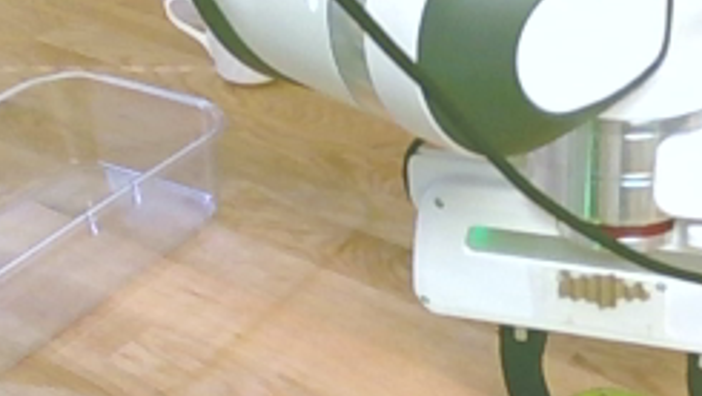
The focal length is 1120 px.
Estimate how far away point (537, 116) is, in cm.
37.0
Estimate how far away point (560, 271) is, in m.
0.52
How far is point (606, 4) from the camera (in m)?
0.37
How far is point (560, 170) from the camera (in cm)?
46.9
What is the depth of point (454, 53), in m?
0.35
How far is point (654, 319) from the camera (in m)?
0.52
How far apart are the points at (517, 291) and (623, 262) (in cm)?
5.5
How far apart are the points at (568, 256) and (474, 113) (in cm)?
16.2
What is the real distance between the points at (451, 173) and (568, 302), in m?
0.08
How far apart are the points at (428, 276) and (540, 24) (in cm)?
21.0
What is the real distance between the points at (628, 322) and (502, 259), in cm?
6.6
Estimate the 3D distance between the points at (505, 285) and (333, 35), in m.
0.18
